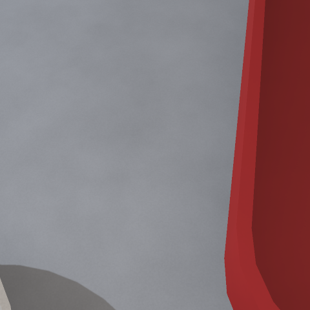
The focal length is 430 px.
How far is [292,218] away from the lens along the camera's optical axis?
199 millimetres

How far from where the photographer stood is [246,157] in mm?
185

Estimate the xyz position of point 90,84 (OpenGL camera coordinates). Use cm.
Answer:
(-3.8, 4.1, -25.0)

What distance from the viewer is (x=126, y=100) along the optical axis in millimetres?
244

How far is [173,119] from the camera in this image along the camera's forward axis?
0.773 feet

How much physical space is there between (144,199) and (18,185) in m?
0.062

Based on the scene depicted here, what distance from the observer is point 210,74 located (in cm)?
25.7

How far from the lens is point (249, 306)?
0.157 meters

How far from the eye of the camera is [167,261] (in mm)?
188

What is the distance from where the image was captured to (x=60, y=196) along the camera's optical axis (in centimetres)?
20.5

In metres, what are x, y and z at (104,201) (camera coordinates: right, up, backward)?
(-0.024, -0.022, -0.204)

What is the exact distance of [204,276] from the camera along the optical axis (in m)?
0.184

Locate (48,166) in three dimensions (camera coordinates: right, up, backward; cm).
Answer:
(-5.4, -0.6, -21.5)
